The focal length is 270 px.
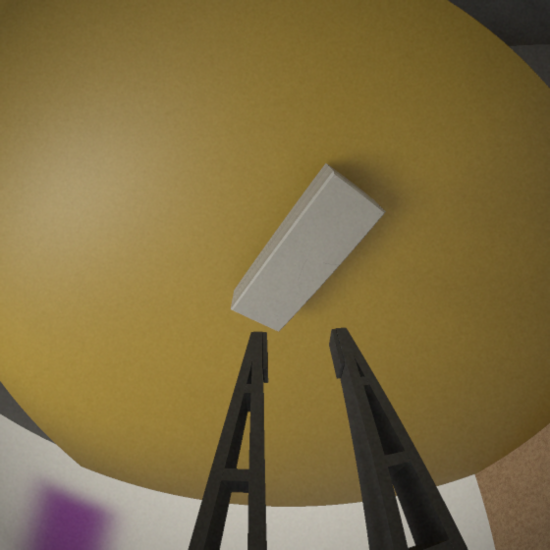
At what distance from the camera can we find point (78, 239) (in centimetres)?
14.2

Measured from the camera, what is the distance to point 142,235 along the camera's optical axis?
0.142 m

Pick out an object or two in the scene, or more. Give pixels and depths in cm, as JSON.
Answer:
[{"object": "block", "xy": [305, 248], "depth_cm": 12.6}]

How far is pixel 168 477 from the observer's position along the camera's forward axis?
0.451 metres

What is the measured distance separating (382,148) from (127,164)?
0.129m

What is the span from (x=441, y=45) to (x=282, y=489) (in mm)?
706

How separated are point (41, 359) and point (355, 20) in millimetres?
392

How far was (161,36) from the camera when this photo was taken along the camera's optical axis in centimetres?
8.4

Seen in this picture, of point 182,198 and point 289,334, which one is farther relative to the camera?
point 289,334

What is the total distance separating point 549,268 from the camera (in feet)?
0.513

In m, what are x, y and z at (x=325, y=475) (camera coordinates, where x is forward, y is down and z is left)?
(0.408, 0.374, -0.094)

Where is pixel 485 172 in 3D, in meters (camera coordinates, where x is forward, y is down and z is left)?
(0.119, -0.060, -0.123)

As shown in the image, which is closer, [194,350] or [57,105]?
[57,105]

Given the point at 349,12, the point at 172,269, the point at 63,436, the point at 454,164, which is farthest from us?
the point at 63,436

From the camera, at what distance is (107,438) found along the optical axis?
33.5cm

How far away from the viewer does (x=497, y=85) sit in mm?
89

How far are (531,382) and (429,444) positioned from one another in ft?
0.671

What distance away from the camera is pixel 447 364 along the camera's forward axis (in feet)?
0.712
